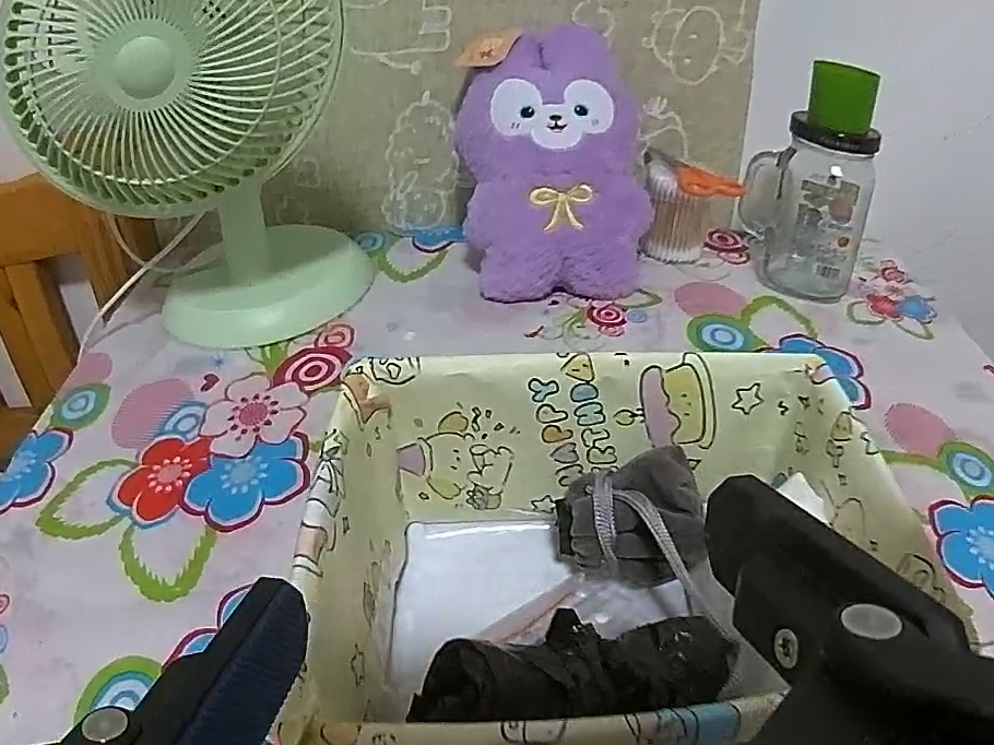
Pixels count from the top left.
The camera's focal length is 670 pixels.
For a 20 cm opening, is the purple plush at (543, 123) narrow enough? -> Yes.
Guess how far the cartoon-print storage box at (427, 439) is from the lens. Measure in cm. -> 27.1 cm.
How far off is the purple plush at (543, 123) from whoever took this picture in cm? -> 45.4 cm.
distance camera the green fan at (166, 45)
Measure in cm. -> 26.9 cm.
